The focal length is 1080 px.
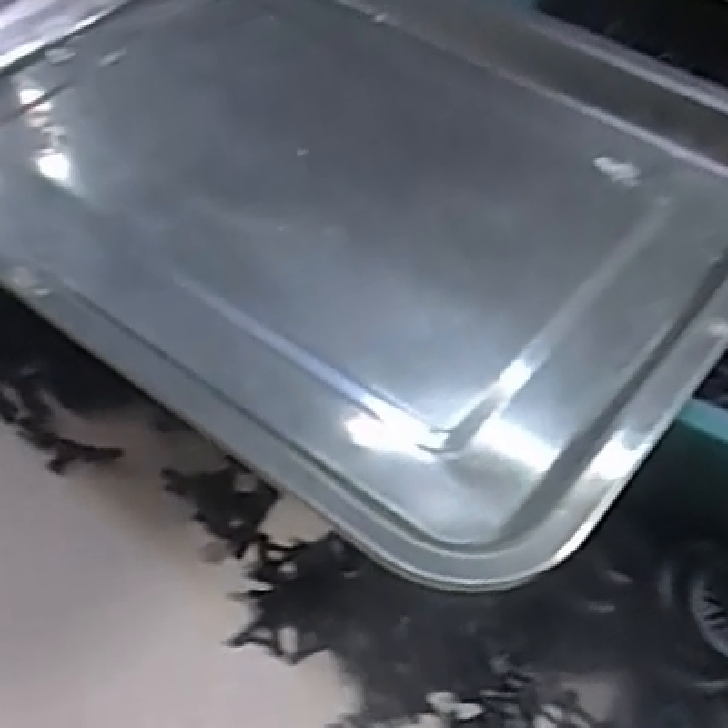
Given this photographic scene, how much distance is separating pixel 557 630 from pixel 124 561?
0.174 meters

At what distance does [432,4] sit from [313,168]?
4.72 inches

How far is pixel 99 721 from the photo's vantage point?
15.85 inches

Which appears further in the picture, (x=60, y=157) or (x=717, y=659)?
(x=60, y=157)

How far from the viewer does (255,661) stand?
1.347ft

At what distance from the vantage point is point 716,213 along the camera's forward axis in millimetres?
421

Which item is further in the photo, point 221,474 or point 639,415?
point 221,474

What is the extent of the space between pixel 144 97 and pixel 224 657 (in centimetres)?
24.0

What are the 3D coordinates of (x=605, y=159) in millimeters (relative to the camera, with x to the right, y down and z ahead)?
(100, -85, 446)

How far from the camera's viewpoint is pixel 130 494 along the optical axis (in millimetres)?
453

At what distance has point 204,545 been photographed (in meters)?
0.440

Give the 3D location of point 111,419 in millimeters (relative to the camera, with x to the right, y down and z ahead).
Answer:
(-111, 24, 473)

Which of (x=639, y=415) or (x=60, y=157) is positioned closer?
(x=639, y=415)

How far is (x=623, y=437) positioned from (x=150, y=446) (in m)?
0.215

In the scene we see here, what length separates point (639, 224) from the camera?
0.420m

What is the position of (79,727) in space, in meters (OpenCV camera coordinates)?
(-0.106, 0.134, 0.402)

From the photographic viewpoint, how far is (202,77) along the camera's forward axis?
0.477 m

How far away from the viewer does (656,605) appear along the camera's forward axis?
39.5 centimetres

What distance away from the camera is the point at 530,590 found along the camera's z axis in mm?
401

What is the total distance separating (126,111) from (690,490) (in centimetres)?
27.9

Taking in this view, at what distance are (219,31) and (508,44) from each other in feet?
0.443
